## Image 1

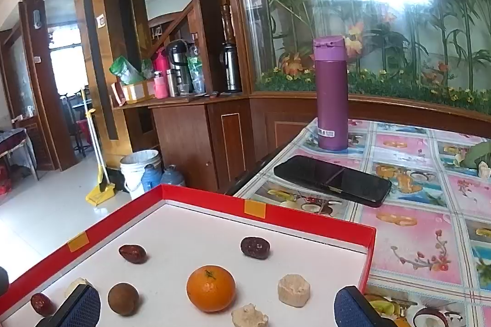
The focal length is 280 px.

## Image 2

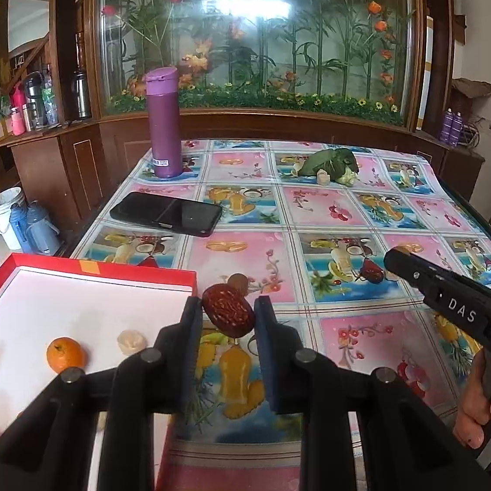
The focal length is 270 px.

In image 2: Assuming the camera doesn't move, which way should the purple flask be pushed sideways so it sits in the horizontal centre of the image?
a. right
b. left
a
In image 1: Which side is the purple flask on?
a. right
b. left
a
